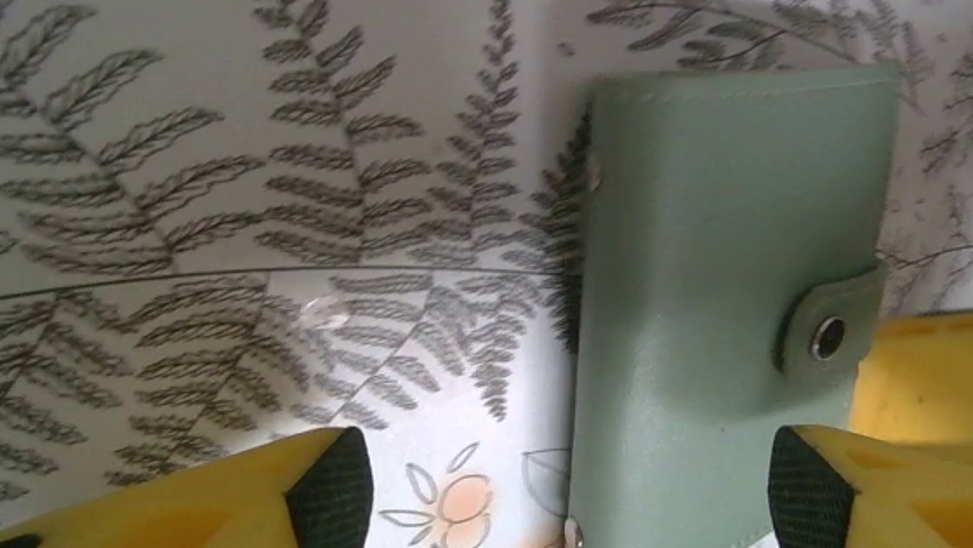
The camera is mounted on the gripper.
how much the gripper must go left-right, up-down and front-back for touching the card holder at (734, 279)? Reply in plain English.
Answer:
It's 30 mm to the right, 8 mm up and 34 mm forward.
